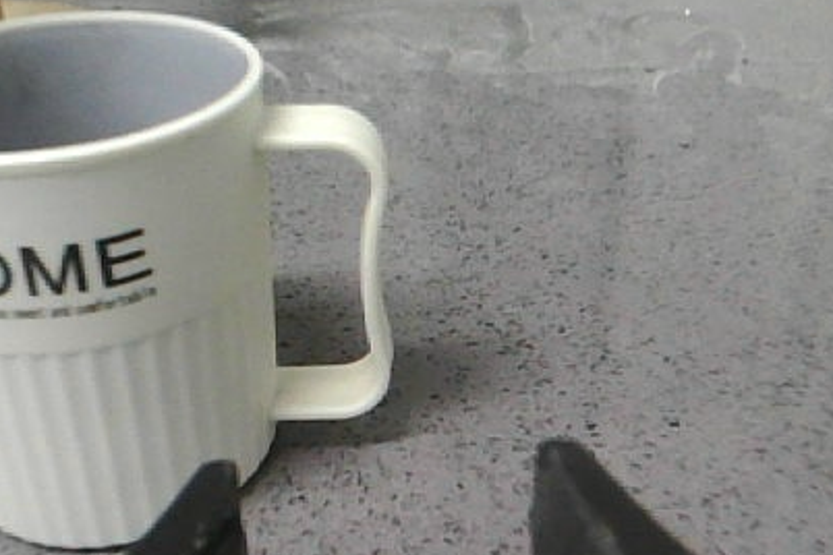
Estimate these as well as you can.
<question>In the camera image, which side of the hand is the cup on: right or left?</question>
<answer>left</answer>
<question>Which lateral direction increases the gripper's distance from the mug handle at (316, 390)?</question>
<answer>right</answer>
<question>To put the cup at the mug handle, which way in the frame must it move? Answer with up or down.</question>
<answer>down</answer>
